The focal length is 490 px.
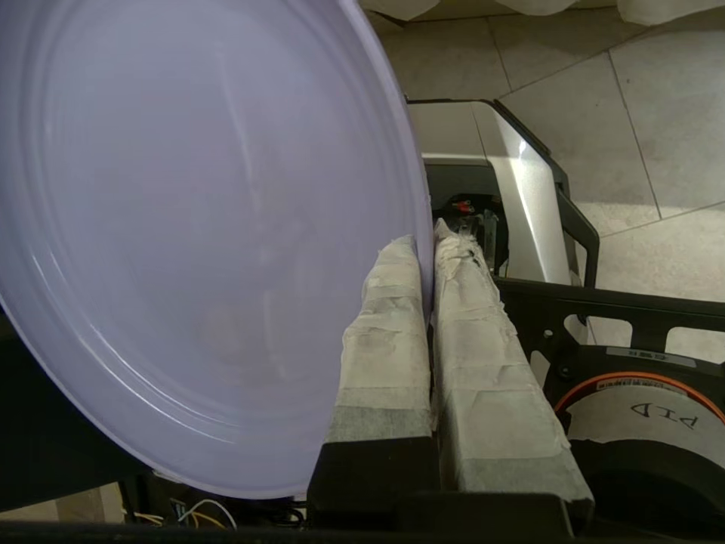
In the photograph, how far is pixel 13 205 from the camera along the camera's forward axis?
0.21 m

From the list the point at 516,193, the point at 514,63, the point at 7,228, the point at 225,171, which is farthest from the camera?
the point at 514,63

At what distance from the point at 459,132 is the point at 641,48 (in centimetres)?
38.6

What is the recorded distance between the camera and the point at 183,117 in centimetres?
17.5

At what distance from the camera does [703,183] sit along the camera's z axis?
85.0 centimetres

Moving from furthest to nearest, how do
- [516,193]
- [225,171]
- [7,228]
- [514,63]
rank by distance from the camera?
[514,63] > [516,193] > [7,228] > [225,171]

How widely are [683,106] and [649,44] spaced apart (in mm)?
125

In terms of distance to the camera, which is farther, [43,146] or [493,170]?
[493,170]

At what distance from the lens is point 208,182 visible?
0.18 meters

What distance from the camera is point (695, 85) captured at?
32.24 inches

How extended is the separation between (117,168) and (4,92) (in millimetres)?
48

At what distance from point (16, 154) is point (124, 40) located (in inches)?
2.80

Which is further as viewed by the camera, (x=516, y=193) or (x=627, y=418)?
(x=516, y=193)

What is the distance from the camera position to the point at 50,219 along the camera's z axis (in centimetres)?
21.1

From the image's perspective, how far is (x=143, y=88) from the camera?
17.7cm

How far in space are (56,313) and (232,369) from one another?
83 mm

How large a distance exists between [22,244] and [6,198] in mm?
19

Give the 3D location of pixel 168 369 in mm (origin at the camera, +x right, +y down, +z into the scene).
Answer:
(-83, 42, 214)

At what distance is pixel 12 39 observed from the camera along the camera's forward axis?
179mm

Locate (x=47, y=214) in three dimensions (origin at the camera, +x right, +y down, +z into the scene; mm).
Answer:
(-131, -24, 210)

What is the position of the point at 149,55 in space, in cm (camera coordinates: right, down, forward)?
(-7.2, -7.4, 17.0)

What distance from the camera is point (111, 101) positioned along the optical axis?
0.602ft

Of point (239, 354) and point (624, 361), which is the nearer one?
point (239, 354)
